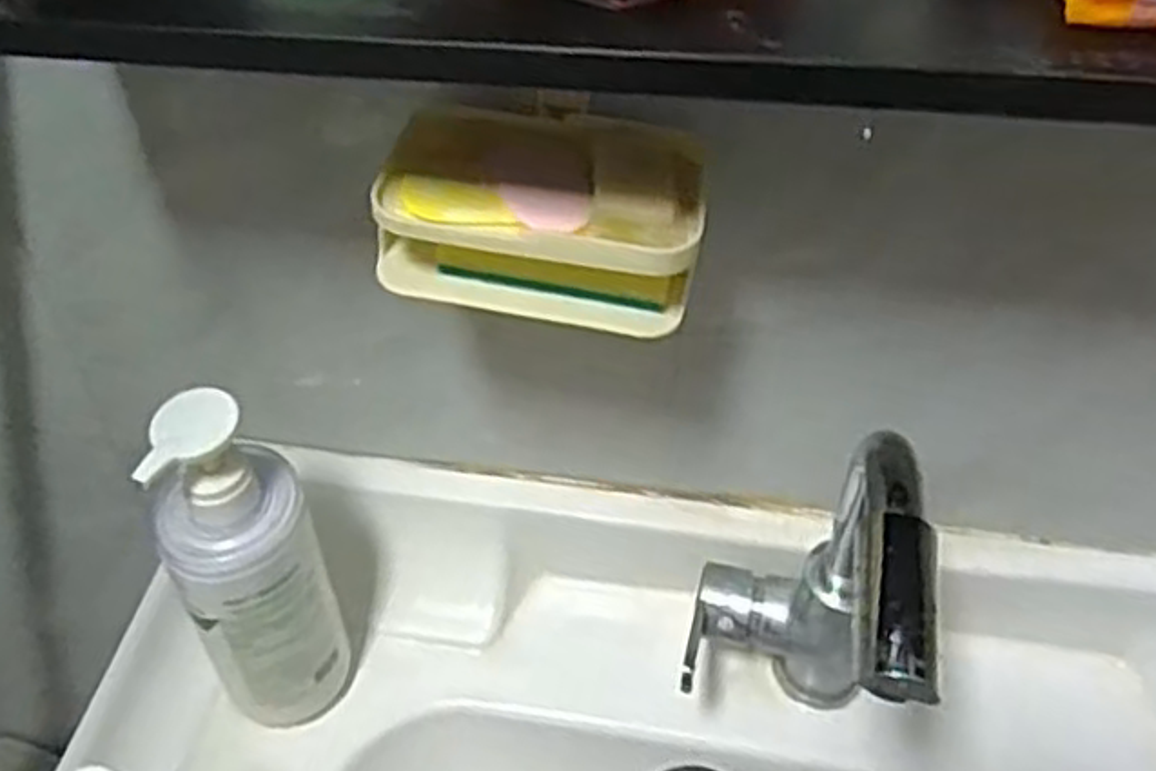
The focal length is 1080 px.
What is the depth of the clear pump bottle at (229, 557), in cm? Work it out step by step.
Endpoints: (186, 389), (298, 725)
Actual size ≈ 18.8 cm
Size in the image = √((298 - 186)² + (725 - 389)²) = 354 px
Distance from the camera = focal length × actual size / size in the image = 1080 × 18.8 / 354 = 57.4 cm
